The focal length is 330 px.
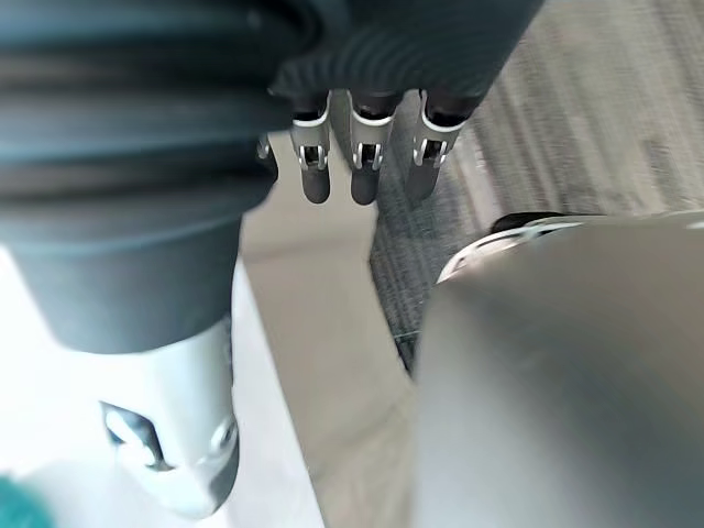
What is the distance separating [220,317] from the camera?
0.072 meters

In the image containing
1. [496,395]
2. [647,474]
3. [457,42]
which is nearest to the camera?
[457,42]

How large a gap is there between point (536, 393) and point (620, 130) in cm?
60.2

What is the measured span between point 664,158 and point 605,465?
632mm

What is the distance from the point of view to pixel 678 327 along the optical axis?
0.373 ft

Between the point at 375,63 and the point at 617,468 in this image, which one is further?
the point at 617,468

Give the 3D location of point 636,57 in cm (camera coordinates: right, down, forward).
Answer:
(44.7, -33.5, 49.5)

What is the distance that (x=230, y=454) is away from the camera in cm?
10.1

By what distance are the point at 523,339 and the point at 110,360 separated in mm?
143

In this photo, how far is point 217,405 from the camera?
85 mm

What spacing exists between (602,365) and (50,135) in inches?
6.11

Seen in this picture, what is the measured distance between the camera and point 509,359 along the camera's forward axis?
13.6 centimetres

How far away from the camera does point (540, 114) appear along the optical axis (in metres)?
0.547

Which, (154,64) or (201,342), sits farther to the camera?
(201,342)

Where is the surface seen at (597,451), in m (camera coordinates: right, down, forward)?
(0.075, 0.052, 0.097)

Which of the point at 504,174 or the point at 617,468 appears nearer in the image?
the point at 617,468

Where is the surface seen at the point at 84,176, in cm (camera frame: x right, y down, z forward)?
(-3.7, -1.4, 4.7)

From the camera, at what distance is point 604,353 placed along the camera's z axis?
11.8 centimetres

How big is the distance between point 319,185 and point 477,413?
0.120 m

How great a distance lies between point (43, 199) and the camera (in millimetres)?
47

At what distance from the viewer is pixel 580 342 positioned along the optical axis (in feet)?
0.414

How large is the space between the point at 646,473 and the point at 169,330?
0.125 meters

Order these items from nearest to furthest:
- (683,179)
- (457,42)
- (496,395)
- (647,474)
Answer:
(457,42) < (647,474) < (496,395) < (683,179)
